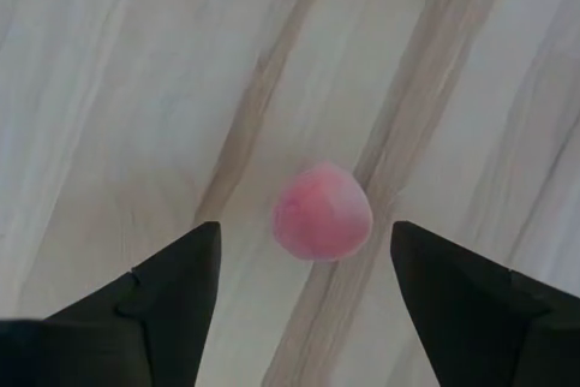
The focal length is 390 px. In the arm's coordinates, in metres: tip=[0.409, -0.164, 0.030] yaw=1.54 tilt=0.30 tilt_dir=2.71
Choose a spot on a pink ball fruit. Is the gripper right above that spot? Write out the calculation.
Pink ball fruit: pixel (323, 214)
Going straight down, the gripper lands at: (303, 233)
Error right in the picture ~ 0.007 m
Error up in the picture ~ 0.005 m
Picture right, in the arm's axes = (cos(yaw), sin(yaw)) = (cos(1.54), sin(1.54)) = (0.031, 1.000)
Picture up, in the arm's axes = (-sin(yaw), cos(yaw)) = (-1.000, 0.031)
Move = error right * picture right + error up * picture up = 0.007 * (0.031, 1.000) + 0.005 * (-1.000, 0.031) = (-0.005, 0.007) m
New position = tip + move = (0.409, -0.164) + (-0.005, 0.007) = (0.404, -0.157) m
Distance to move = sqrt((-0.005)**2 + 0.007**2) = 0.009 m
Lined up (within 0.02 m)? 0.009 < 0.02, so yes
